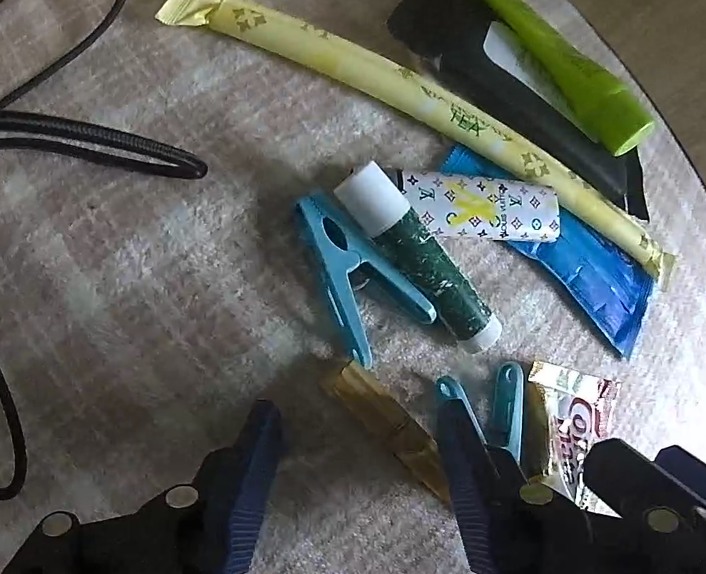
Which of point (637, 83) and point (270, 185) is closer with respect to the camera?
point (270, 185)

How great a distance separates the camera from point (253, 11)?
148mm

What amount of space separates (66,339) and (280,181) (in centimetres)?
8.9

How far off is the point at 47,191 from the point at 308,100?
4.03 inches

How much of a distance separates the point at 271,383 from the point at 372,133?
100 mm

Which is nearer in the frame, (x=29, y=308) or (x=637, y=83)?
(x=29, y=308)

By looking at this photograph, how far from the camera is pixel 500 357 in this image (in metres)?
0.162

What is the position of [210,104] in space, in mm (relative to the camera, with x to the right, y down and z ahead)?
(-53, -67, 147)

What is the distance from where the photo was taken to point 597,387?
0.555ft

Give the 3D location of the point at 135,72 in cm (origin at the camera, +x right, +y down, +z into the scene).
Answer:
(-8.5, -8.3, 14.1)

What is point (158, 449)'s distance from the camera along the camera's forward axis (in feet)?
0.387

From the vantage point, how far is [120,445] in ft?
0.374

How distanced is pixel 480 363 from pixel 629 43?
0.280 m

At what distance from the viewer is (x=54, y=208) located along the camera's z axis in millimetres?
121

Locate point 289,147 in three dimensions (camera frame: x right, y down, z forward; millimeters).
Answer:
(-23, -50, 152)

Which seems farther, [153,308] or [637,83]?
[637,83]

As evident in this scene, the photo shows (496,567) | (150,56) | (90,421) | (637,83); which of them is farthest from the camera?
(637,83)

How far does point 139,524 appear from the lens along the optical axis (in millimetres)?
68

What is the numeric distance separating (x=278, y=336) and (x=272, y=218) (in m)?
0.039

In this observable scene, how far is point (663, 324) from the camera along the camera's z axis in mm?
198

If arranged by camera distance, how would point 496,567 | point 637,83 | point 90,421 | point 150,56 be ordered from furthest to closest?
point 637,83 > point 150,56 > point 90,421 > point 496,567

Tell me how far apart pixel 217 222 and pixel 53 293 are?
0.195 feet

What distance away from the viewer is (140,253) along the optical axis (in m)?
0.128
